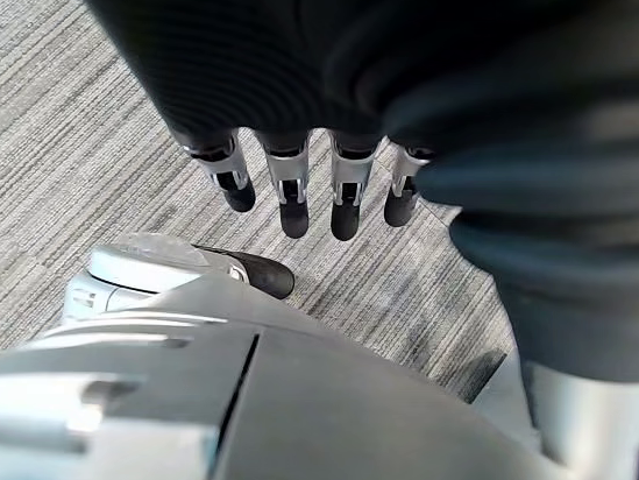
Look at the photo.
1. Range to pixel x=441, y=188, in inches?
From where the picture was taken, pixel x=441, y=188 is about 3 in away.
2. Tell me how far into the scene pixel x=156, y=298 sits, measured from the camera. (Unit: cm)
From where the picture was taken, pixel x=156, y=298 is about 17 cm away.
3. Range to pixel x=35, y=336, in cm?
In camera coordinates, pixel x=35, y=336 has a depth of 48 cm.
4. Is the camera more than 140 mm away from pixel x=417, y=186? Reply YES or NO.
NO
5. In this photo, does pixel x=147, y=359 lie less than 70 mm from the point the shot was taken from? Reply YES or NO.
NO
